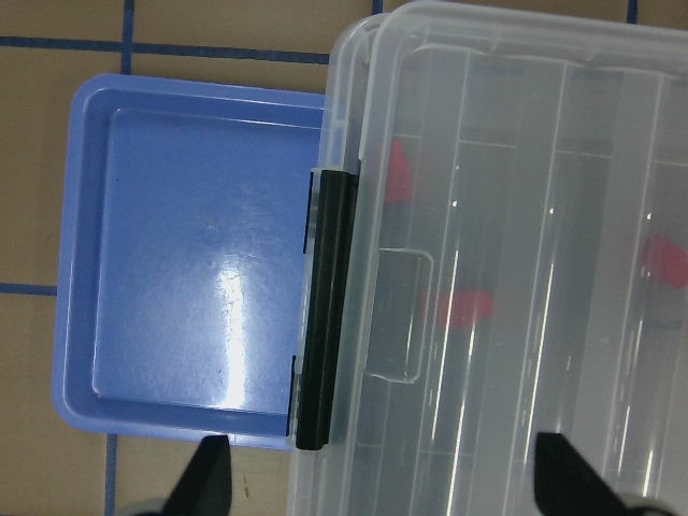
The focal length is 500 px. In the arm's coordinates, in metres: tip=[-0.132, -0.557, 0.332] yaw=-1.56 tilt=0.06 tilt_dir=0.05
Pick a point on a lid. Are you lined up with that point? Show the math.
Lid: at (189, 172)
Spot straight below the gripper: (360, 303)
Offset right in the image ≈ -0.165 m
Offset up in the image ≈ 0.129 m
Image right, in the arm's axes = (cos(yaw), sin(yaw)) = (cos(-1.56), sin(-1.56)) = (0.011, -1.000)
Image up, in the arm's axes = (-sin(yaw), cos(yaw)) = (1.000, 0.011)
Move = offset right × image right + offset up × image up = -0.165 × (0.011, -1.000) + 0.129 × (1.000, 0.011) = (0.127, 0.166) m
New position = tip + move = (-0.132, -0.557) + (0.127, 0.166) = (-0.005, -0.391) m
Distance to move = √(0.127² + 0.166²) = 0.209 m
Lined up (within 0.02 m)? 0.209 ≥ 0.02, so no
